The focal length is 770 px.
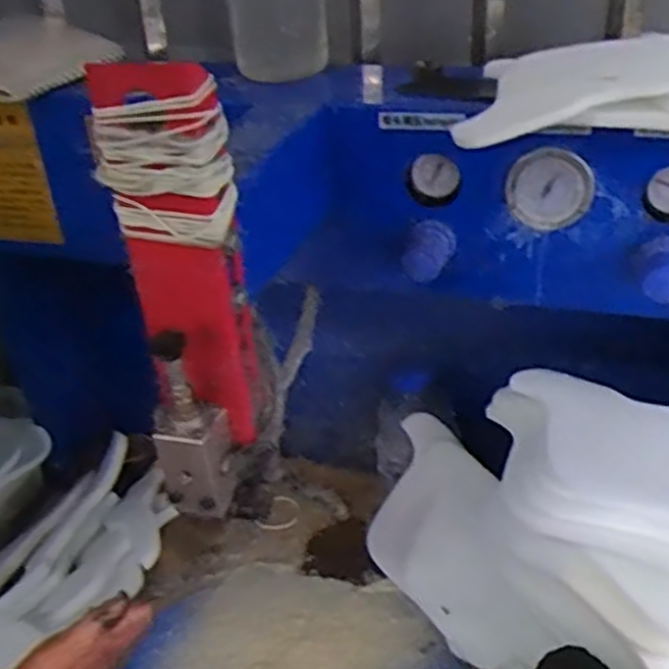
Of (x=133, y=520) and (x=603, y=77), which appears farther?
(x=133, y=520)

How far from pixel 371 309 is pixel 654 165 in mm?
294

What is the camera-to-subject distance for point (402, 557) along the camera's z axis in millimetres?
685

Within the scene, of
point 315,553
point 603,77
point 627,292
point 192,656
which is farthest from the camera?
point 315,553

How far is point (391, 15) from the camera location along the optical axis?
66.2 centimetres

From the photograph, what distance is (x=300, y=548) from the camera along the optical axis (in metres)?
0.779

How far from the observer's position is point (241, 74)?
1.960 feet

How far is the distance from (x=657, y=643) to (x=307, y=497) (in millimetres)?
412

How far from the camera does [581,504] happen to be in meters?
0.524

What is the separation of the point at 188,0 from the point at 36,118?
0.631 feet

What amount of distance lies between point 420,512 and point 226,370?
0.306 meters

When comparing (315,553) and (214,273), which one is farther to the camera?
(315,553)

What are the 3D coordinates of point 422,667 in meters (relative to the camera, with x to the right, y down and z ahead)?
(0.075, 0.283, 0.649)

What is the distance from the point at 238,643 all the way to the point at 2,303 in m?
0.520

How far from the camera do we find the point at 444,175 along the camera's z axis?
1.854 feet

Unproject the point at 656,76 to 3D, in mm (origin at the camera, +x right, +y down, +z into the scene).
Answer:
(197, -158, 473)

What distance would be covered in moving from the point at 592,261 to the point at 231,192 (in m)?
0.280

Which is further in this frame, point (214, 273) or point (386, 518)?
point (386, 518)

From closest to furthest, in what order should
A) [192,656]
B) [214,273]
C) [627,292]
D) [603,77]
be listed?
1. [214,273]
2. [603,77]
3. [627,292]
4. [192,656]

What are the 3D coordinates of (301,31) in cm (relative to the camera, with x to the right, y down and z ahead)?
(-2.5, -23.1, 59.0)

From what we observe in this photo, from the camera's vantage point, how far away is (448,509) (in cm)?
67.3

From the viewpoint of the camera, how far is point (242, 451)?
1.541ft

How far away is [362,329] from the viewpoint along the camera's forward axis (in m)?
0.756
